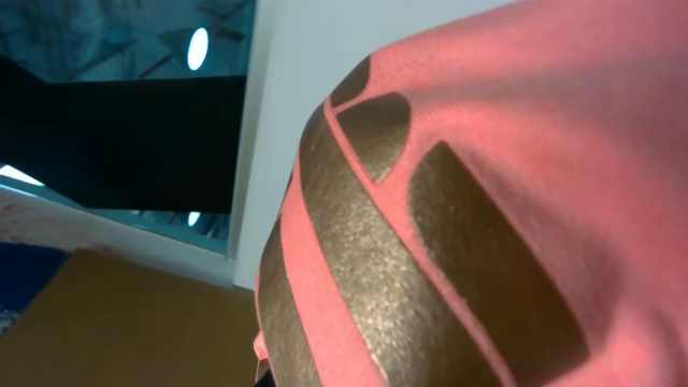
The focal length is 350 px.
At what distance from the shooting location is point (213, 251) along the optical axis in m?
0.53

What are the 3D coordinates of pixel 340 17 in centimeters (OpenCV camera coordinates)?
(-0.5, -13.0, 25.6)

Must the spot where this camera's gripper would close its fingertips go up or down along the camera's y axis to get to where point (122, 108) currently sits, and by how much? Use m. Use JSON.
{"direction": "up", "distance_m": 0.130}

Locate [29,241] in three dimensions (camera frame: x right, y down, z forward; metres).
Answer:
(-0.421, 0.062, 0.457)

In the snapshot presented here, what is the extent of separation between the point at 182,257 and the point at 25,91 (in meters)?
0.27

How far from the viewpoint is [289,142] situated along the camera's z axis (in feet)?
1.10

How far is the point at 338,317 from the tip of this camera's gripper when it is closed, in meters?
0.02

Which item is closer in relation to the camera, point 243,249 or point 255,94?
point 255,94

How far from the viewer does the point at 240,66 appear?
0.33m

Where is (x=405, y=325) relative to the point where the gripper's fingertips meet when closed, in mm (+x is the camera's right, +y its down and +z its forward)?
(12, -9, -28)

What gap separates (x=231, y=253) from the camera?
497 mm

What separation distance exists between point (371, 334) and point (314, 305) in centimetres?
1.5

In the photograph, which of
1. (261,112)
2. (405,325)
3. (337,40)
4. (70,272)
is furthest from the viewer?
(70,272)

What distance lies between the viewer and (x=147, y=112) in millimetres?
386

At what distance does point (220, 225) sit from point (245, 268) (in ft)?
0.24

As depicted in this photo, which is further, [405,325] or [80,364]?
[80,364]

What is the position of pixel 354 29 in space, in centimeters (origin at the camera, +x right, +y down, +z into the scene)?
(0.5, -12.2, 25.8)

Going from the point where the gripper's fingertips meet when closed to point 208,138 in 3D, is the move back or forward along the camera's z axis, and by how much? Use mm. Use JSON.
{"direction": "forward", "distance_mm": 302}

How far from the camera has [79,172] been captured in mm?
464

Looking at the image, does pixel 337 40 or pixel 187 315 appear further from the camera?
pixel 187 315

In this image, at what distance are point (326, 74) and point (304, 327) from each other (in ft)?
0.80

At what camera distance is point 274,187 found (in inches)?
14.87

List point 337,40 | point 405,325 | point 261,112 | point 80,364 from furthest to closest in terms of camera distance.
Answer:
point 80,364
point 261,112
point 337,40
point 405,325

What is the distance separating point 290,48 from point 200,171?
225 millimetres

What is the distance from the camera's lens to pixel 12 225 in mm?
466

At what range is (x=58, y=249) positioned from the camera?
461mm

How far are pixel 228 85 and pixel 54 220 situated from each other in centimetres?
35.7
